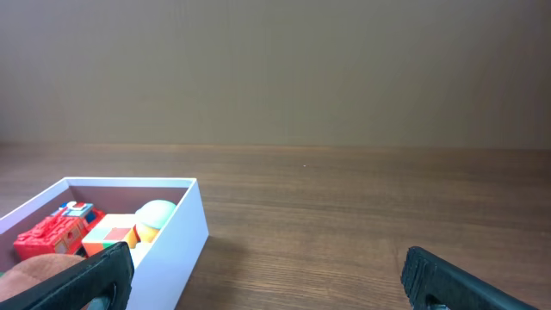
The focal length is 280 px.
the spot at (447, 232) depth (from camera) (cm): 36
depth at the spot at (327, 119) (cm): 60
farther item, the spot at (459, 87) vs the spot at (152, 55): spot at (152, 55)
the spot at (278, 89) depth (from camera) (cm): 59
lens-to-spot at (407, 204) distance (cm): 42
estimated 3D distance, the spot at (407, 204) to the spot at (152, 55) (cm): 58
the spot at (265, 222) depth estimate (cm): 40
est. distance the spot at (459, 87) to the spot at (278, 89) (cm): 35
